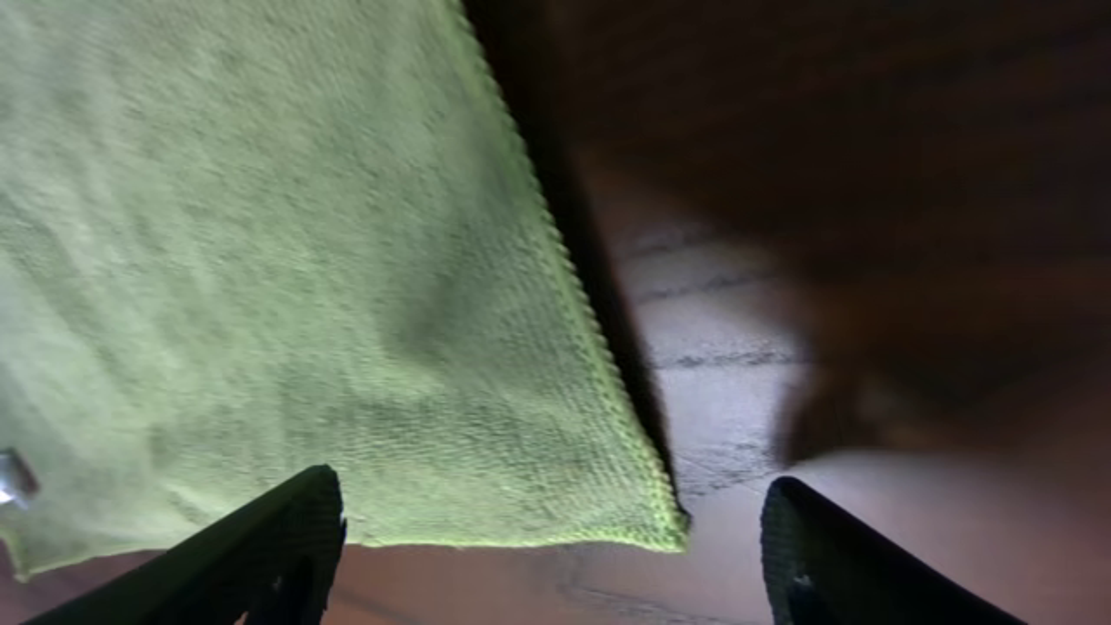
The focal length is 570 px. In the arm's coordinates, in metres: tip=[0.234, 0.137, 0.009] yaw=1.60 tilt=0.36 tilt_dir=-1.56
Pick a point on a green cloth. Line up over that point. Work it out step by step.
Green cloth: pixel (295, 302)
Spot straight below the gripper: (591, 437)
Offset right in the picture ≈ -0.076 m
Offset up in the picture ≈ 0.017 m
Picture right, in the arm's axes = (cos(yaw), sin(yaw)) = (cos(1.60), sin(1.60)) = (-0.029, 1.000)
Picture up, in the arm's axes = (-sin(yaw), cos(yaw)) = (-1.000, -0.029)
Move = offset right × picture right + offset up × picture up = -0.076 × (-0.029, 1.000) + 0.017 × (-1.000, -0.029) = (-0.015, -0.076) m
New position = tip + move = (0.234, 0.137) + (-0.015, -0.076) = (0.219, 0.061) m
Length of the move = √((-0.015)² + (-0.076)²) = 0.077 m
Already lined up (within 0.02 m)? 0.077 ≥ 0.02, so no
